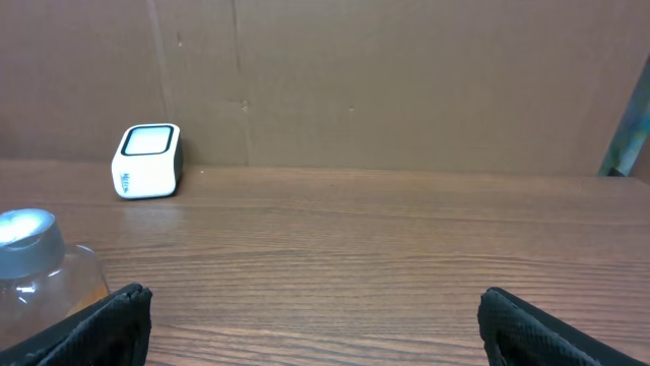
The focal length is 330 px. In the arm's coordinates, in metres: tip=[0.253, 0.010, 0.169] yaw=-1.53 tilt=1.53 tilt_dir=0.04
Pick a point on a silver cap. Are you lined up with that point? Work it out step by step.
Silver cap: pixel (33, 245)
Going straight down, the gripper lands: below the image
Offset right in the image ~ -0.147 m
Offset up in the image ~ 0.063 m
Image right, in the arm's axes = (cos(yaw), sin(yaw)) = (cos(-1.53), sin(-1.53)) = (0.041, -0.999)
Image up, in the arm's axes = (-sin(yaw), cos(yaw)) = (0.999, 0.041)
Move = offset right * image right + offset up * image up = -0.147 * (0.041, -0.999) + 0.063 * (0.999, 0.041) = (0.057, 0.149) m
Goal = tip + move = (0.253, 0.010) + (0.057, 0.149) = (0.310, 0.159) m
Distance to move = sqrt(0.057**2 + 0.149**2) = 0.160 m
Lined up (within 0.02 m)? 0.160 >= 0.02, so no
